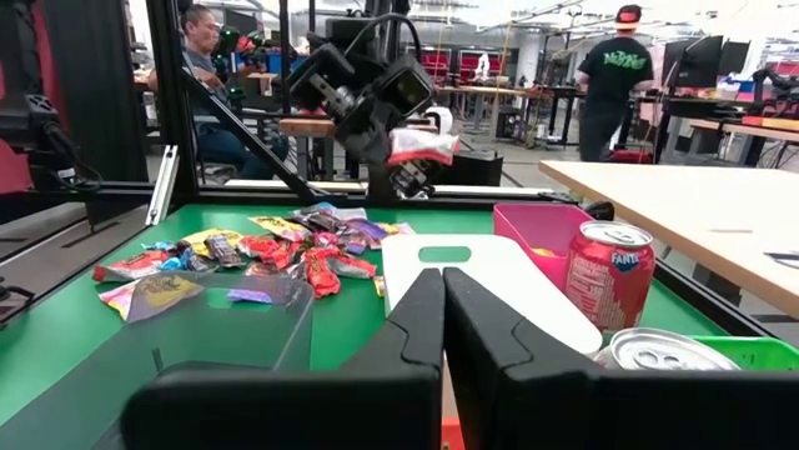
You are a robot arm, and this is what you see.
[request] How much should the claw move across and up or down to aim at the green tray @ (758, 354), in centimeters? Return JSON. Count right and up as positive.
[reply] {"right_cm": 27.1, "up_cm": -14.9}
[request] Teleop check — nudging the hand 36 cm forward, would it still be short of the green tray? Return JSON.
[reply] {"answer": false}
